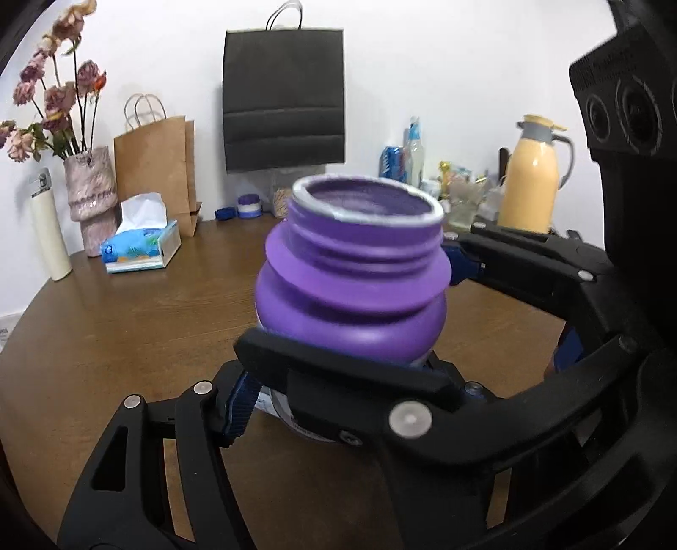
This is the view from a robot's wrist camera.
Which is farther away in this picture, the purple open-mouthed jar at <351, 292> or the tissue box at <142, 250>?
tissue box
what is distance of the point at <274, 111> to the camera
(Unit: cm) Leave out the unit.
43.6
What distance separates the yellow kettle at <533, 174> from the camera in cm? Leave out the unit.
40.9
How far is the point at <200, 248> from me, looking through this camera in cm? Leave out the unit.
42.9
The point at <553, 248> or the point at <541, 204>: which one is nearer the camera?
point at <553, 248>
